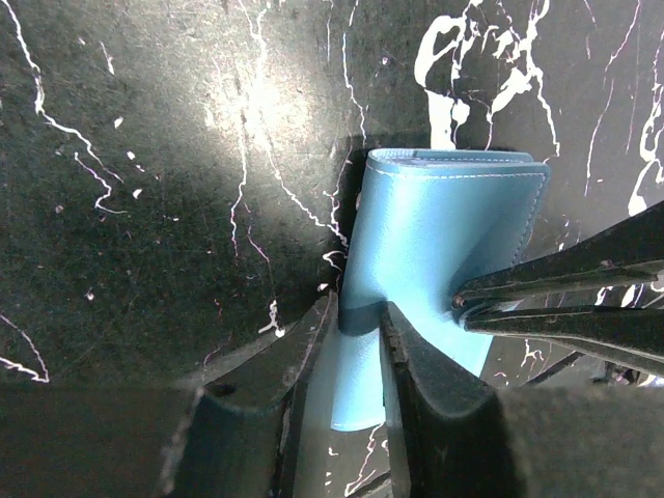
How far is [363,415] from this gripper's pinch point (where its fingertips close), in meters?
0.053

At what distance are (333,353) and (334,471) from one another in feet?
0.316

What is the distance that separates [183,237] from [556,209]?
164 mm

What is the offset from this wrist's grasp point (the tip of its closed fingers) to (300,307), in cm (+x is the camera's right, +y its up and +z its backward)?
(-1.9, -0.1, -0.3)

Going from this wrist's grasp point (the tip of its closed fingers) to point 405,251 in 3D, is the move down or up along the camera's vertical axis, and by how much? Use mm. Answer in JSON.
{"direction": "up", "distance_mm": 18}

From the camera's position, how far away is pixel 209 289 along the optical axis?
5.18 inches

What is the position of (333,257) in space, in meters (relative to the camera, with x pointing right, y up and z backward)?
(0.001, -0.003, -0.149)

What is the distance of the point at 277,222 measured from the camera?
0.132 metres

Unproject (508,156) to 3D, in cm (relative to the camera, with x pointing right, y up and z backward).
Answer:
(6.2, 3.3, -15.4)

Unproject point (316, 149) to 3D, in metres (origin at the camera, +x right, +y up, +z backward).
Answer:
(-0.004, 0.028, -0.127)

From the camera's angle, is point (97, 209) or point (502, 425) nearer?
point (502, 425)

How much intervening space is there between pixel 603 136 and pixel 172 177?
0.599 ft

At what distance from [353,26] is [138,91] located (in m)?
0.055

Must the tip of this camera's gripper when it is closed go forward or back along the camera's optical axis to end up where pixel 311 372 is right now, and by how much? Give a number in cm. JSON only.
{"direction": "back", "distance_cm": 5.8}

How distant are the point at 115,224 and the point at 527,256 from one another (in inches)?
6.84

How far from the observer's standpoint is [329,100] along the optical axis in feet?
0.400

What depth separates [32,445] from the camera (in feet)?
0.106

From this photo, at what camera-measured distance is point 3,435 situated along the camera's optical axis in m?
0.033

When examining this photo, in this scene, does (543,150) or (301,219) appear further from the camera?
(543,150)

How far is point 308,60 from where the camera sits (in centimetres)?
11.4

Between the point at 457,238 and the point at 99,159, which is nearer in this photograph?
the point at 99,159

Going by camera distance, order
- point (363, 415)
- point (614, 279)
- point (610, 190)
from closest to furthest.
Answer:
point (614, 279)
point (363, 415)
point (610, 190)

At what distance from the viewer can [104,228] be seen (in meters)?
0.110

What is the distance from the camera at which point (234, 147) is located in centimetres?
11.6

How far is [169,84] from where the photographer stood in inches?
4.01

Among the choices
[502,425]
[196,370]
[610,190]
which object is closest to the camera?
[502,425]

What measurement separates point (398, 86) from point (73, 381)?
12.2cm
